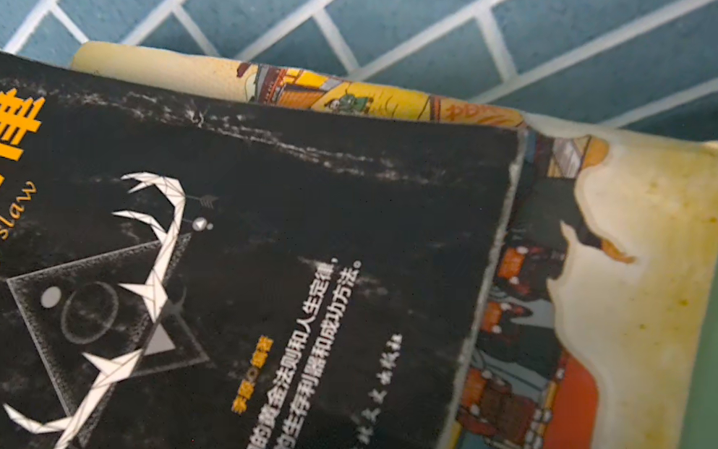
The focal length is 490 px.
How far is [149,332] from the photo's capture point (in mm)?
110

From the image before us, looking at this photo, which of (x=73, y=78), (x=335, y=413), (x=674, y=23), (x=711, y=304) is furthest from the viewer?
(x=674, y=23)

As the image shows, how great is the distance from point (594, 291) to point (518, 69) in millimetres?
172

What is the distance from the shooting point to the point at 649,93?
27.1 cm

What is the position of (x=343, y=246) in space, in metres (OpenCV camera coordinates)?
(-0.004, 0.005, 0.118)

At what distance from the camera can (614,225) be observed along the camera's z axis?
0.13 metres

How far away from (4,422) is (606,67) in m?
0.28

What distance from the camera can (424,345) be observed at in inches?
4.00

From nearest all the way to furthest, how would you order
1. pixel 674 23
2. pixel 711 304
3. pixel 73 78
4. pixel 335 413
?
1. pixel 335 413
2. pixel 711 304
3. pixel 73 78
4. pixel 674 23

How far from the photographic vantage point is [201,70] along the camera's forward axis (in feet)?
0.61

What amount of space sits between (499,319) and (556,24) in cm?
18.1

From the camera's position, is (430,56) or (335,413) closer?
(335,413)

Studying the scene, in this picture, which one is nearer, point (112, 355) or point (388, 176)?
point (112, 355)

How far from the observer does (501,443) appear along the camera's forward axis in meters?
0.10

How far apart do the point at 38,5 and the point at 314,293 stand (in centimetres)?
26.3

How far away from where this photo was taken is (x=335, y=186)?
0.13m

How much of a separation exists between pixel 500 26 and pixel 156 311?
0.21 metres

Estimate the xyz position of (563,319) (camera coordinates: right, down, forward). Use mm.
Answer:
(44, 21, 116)

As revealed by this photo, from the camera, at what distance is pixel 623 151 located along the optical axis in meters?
0.14

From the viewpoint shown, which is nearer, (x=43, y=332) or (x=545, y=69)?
(x=43, y=332)

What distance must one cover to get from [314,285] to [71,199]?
0.274 ft

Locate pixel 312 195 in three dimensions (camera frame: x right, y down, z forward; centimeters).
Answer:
(-1.3, -0.6, 12.9)

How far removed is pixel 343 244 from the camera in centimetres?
11.8
